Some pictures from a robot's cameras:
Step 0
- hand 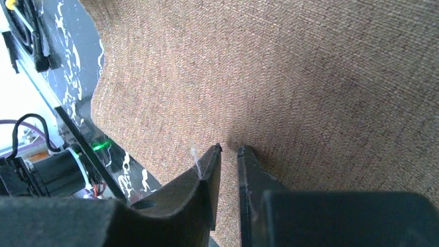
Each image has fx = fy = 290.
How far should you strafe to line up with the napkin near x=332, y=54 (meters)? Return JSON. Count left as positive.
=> {"left_m": -0.039}
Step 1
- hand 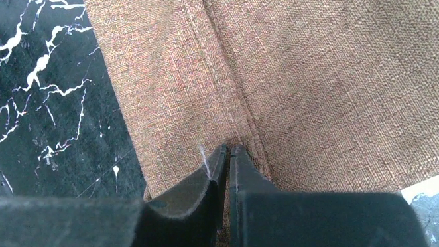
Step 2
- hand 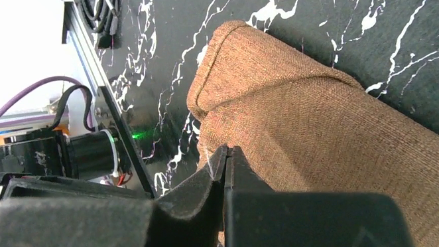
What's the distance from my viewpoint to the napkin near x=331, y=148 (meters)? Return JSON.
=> {"answer_m": 0.137}
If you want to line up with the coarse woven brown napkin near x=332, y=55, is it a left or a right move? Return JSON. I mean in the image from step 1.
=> {"answer": "right"}
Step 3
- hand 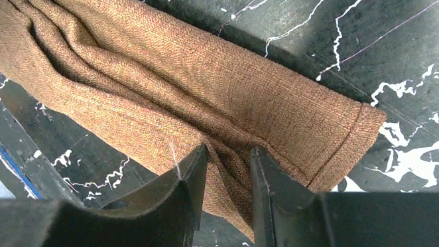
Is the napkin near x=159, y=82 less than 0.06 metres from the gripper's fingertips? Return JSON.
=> {"answer": true}
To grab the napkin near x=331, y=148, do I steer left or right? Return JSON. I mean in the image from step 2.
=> {"answer": "right"}
